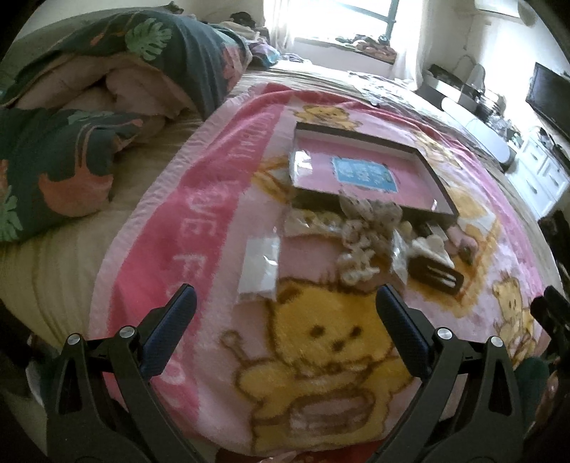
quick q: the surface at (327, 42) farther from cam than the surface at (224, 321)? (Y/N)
Y
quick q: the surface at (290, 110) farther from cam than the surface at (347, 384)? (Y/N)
Y
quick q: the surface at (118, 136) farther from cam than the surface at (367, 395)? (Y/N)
Y
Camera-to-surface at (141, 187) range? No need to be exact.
32 cm
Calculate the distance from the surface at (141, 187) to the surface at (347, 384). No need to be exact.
41 cm
